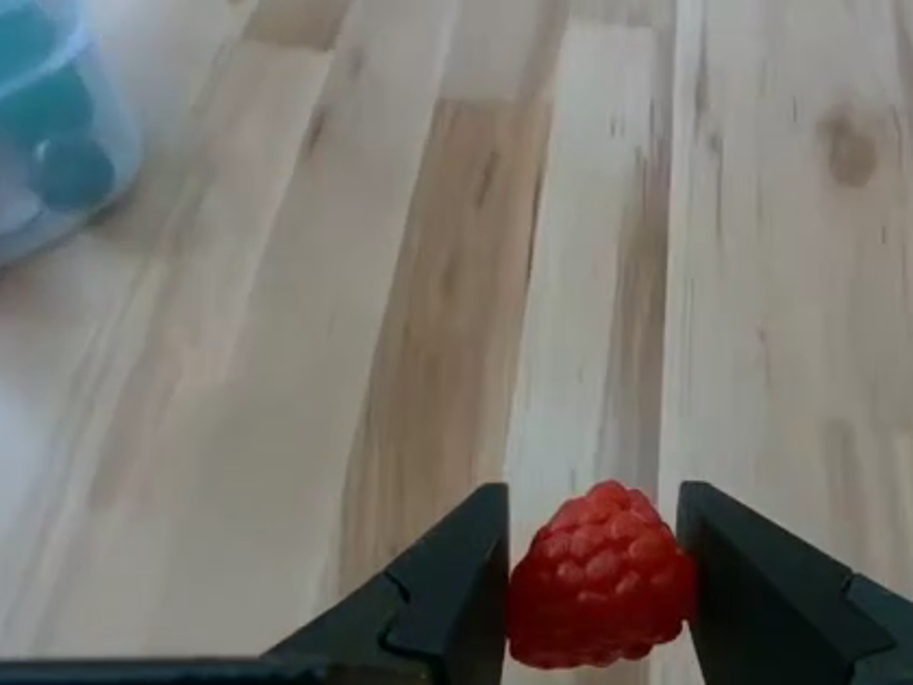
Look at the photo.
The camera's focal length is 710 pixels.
Q: In this image, how far are the gripper's fingertips from the red raspberry near (603, 586)?
A: I estimate 1.9cm.
